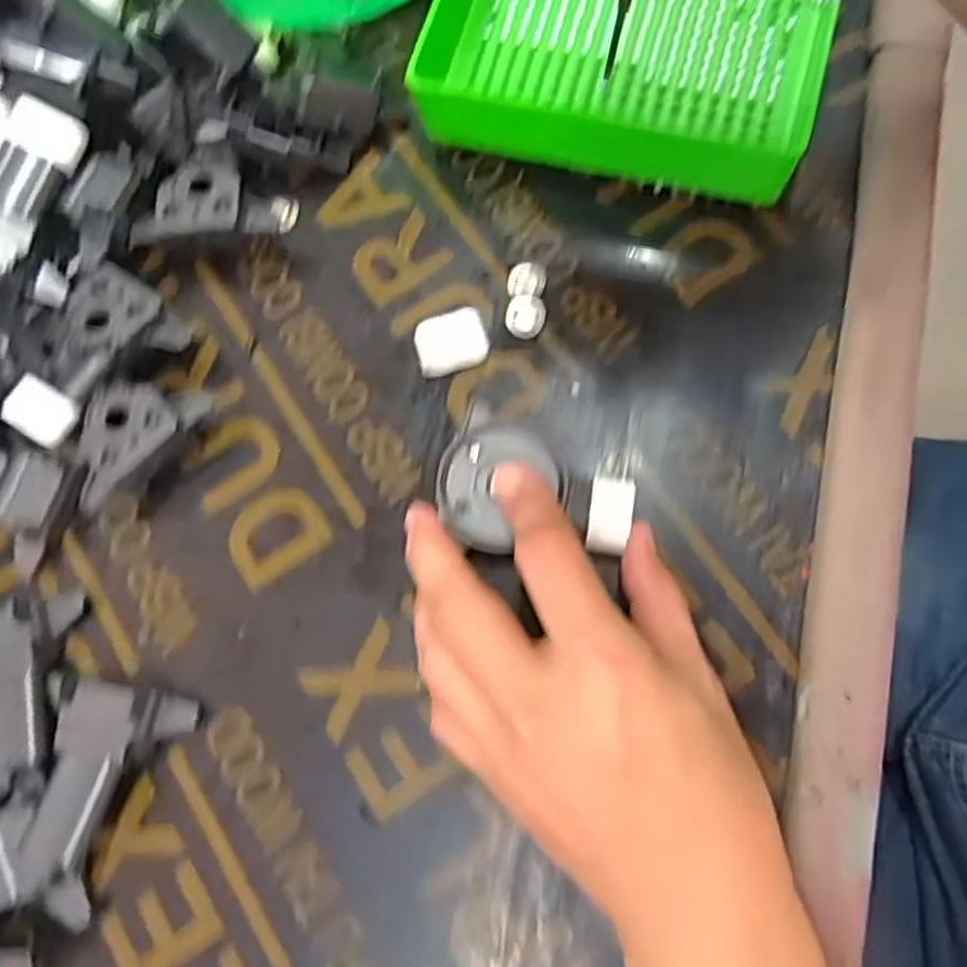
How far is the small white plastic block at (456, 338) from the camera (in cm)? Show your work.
Edge pixels: (415, 353), (486, 330)
Physical size ≈ 2.9 cm
Size in pixels = √((486 - 415)² + (353 - 330)²) = 75 px
Focal length ≈ 800 px
Distance from the camera = focal length · physical size / size in pixels = 800 · 2.9 / 75 = 30.9 cm
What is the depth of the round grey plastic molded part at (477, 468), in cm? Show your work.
Edge pixels: (498, 422), (498, 555)
Physical size ≈ 4.5 cm
Size in pixels = 555 - 422 = 133 px
Distance from the camera = focal length · physical size / size in pixels = 800 · 4.5 / 133 = 27.1 cm
